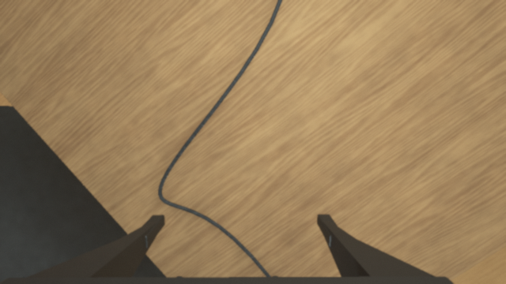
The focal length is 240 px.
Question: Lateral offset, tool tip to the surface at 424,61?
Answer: right 286 millimetres

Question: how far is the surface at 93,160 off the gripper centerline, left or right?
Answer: left 279 millimetres

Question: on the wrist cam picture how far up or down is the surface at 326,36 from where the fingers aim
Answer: up 194 millimetres

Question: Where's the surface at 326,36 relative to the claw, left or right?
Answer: right

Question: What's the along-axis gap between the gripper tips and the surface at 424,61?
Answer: 245 millimetres

